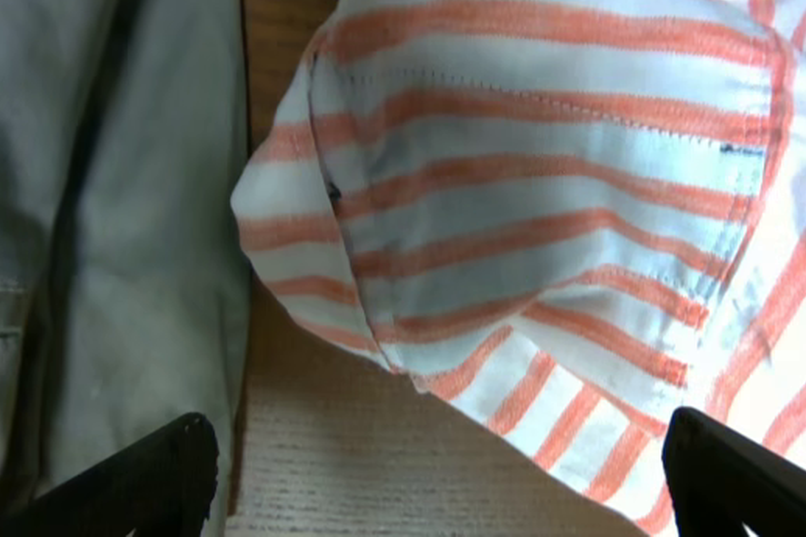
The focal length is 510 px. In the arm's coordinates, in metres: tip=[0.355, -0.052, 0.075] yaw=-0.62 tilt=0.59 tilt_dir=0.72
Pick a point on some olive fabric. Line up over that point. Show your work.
Olive fabric: pixel (69, 210)
Spot straight below the gripper: (389, 381)
Offset right in the image ≈ -0.104 m
Offset up in the image ≈ 0.054 m
Image right, in the arm's axes = (cos(yaw), sin(yaw)) = (cos(-0.62), sin(-0.62)) = (0.814, -0.581)
Image up, in the arm's axes = (-sin(yaw), cos(yaw)) = (0.581, 0.814)
Move = offset right * image right + offset up * image up = -0.104 * (0.814, -0.581) + 0.054 * (0.581, 0.814) = (-0.053, 0.104) m
Goal = tip + move = (0.355, -0.052) + (-0.053, 0.104) = (0.302, 0.052) m
Length of the move = sqrt((-0.053)^2 + 0.104^2) = 0.117 m
Already lined up (within 0.02 m)? 0.117 >= 0.02, so no
